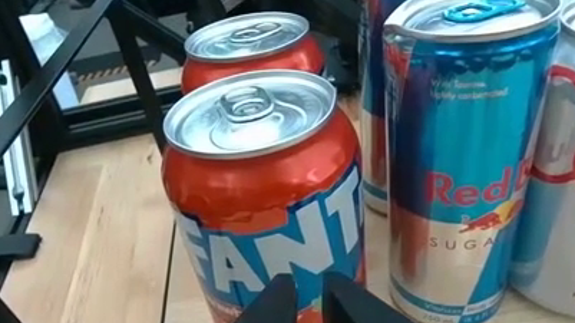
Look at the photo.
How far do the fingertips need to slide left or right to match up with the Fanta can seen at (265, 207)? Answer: 12 millimeters left.
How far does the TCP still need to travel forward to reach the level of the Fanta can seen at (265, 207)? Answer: ~24 millimeters.
